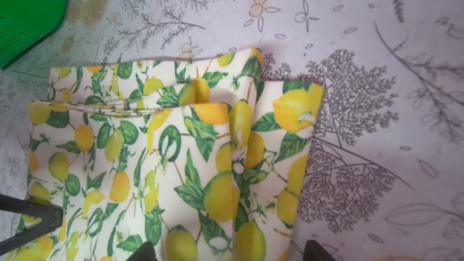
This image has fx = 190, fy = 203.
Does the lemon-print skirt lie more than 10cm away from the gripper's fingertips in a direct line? Nope
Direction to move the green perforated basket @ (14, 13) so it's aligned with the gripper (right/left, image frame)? Right
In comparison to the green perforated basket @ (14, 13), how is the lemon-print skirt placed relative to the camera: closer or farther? Closer
